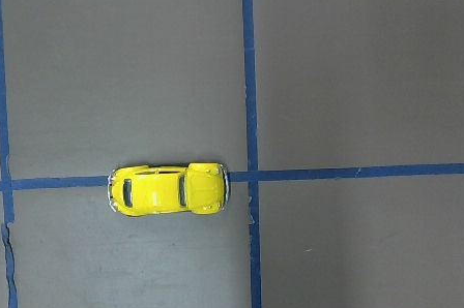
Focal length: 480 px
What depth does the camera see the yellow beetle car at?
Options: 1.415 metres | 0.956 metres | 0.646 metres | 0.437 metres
0.437 metres
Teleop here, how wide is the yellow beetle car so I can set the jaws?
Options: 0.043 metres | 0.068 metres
0.043 metres
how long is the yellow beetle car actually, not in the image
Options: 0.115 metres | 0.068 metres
0.115 metres
